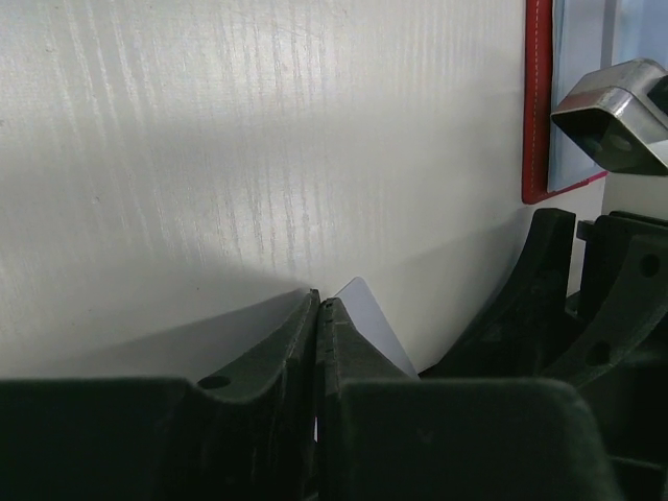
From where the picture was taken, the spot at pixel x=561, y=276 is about 0.19 meters away.
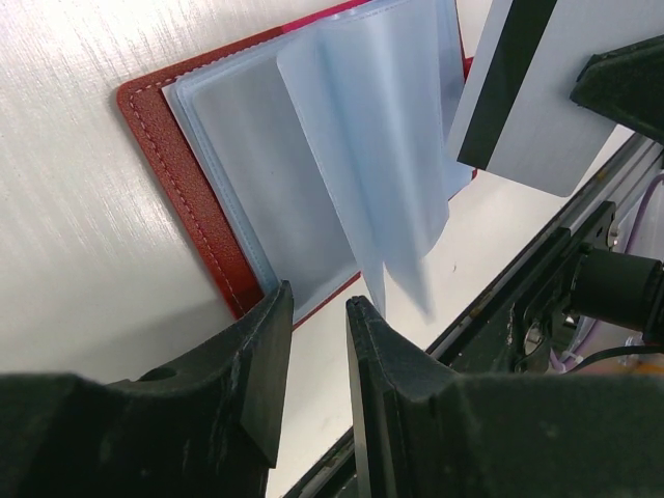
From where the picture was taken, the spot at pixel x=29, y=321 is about 0.11 meters away.
